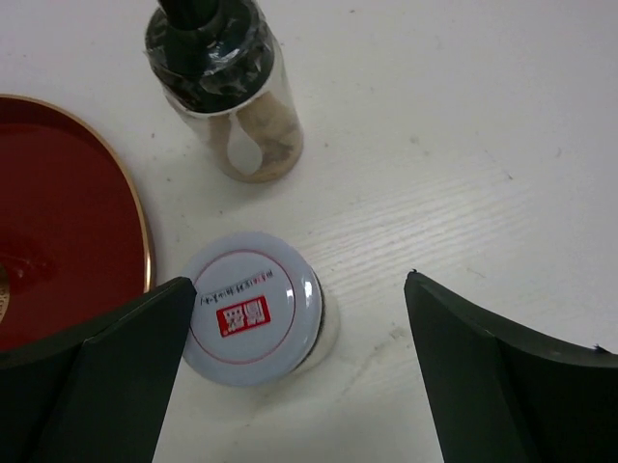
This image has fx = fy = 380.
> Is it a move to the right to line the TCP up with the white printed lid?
nope
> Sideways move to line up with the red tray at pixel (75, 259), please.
Laterally, the red tray lies away from the gripper tips by 15.8 centimetres to the left.
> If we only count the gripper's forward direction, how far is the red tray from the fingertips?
The fingertips would draw level with the red tray after a forward move of 7.5 centimetres.
